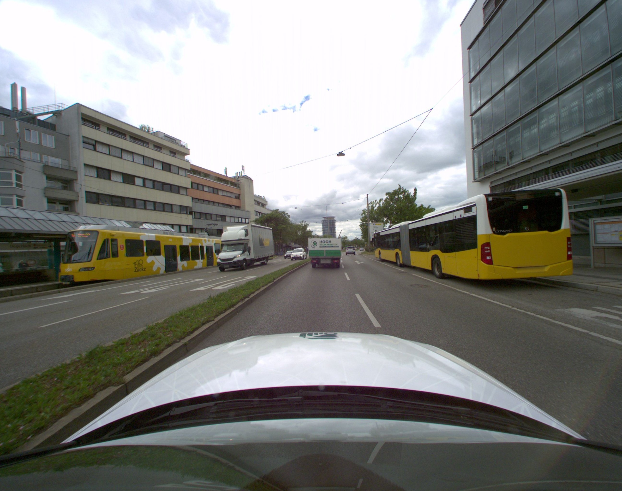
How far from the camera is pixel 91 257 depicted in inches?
530

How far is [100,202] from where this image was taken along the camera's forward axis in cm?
3430

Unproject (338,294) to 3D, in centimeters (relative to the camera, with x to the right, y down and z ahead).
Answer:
(73, 156, 725)

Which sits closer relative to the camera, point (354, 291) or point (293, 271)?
point (354, 291)

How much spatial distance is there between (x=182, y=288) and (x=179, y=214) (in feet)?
138

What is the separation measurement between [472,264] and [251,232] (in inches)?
637

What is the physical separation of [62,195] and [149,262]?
2659 centimetres

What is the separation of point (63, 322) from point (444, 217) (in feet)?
39.9

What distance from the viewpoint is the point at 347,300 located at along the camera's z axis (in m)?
6.43

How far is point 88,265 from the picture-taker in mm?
13274

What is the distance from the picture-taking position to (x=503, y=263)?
277 inches

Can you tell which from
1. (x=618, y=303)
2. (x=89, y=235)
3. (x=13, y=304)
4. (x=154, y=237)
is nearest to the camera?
(x=618, y=303)

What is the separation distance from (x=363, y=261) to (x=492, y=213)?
16.1 m

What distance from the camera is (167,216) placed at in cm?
4338

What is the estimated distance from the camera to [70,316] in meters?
5.95

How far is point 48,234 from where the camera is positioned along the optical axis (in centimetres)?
1375

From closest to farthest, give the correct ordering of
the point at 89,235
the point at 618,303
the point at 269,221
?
the point at 618,303, the point at 89,235, the point at 269,221

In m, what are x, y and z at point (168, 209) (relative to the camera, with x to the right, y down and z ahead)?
(-30.44, -7.11, 48.14)

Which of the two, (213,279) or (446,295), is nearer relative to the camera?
(446,295)

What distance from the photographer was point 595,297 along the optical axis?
594cm

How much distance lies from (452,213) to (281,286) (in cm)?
707

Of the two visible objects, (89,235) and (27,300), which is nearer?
(27,300)

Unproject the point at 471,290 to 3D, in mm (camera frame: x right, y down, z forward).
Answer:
(5101, 1488, 7580)
